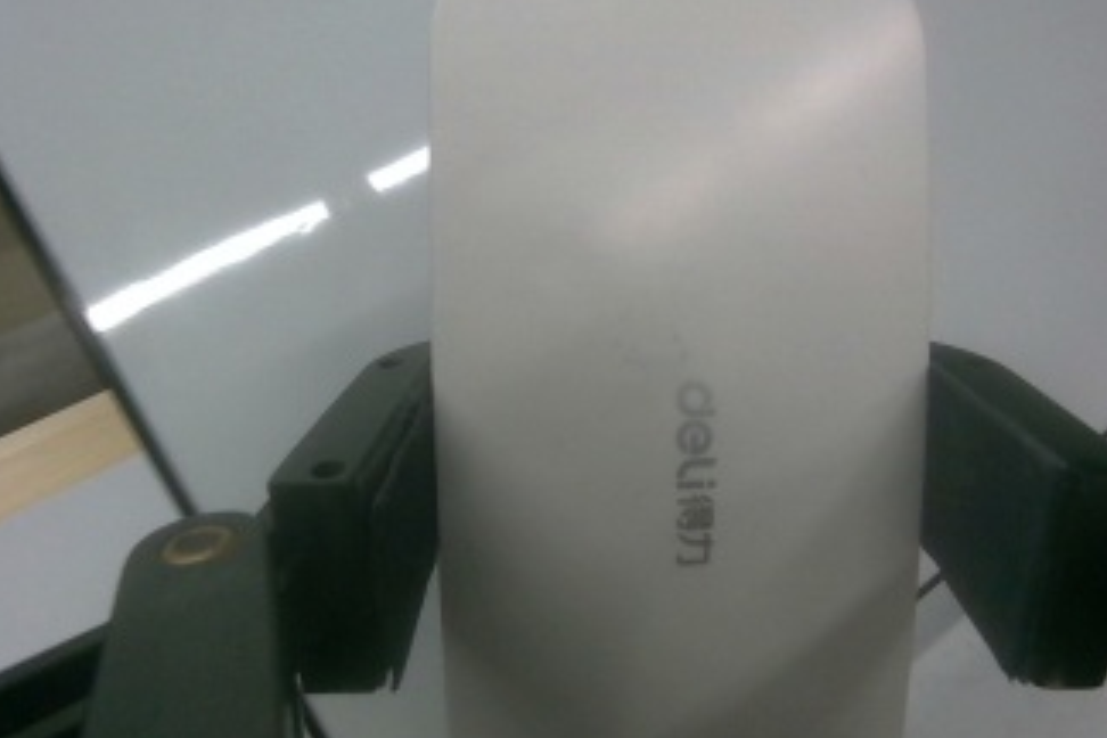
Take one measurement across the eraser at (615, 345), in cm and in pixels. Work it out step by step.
Physical span ≈ 6.0 cm
Opposite edges: (435, 345), (927, 345)
Span in the image = 927 - 435 = 492 px
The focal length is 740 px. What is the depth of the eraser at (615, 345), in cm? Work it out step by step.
Distance = focal length × physical span / span in the image = 740 × 6.0 / 492 = 9.0 cm
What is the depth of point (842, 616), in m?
0.092
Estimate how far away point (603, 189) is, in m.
0.087
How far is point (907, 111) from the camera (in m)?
0.089
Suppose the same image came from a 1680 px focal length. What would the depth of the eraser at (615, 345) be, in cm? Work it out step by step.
Distance = focal length × physical span / span in the image = 1680 × 6.0 / 492 = 20.5 cm
